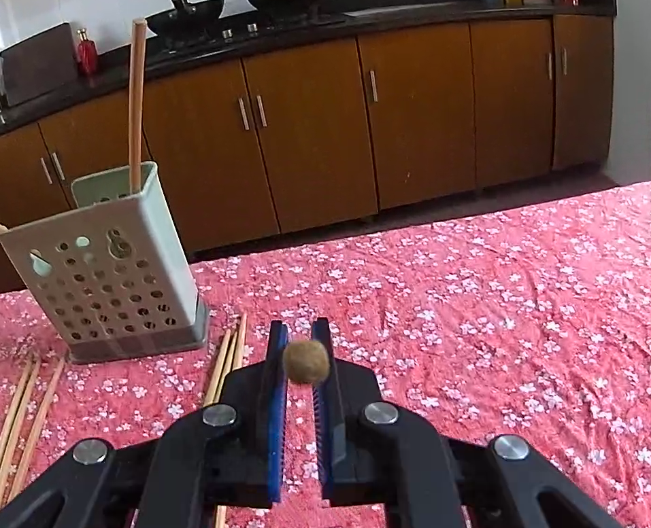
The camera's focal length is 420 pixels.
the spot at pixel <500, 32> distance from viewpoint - 1224 mm
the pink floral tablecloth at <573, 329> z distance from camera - 279 mm
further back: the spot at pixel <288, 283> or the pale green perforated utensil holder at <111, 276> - the spot at pixel <288, 283>
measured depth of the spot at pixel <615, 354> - 250 mm
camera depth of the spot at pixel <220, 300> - 371 mm
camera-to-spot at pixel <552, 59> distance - 1296 mm
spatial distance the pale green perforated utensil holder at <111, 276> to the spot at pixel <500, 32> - 1473 mm
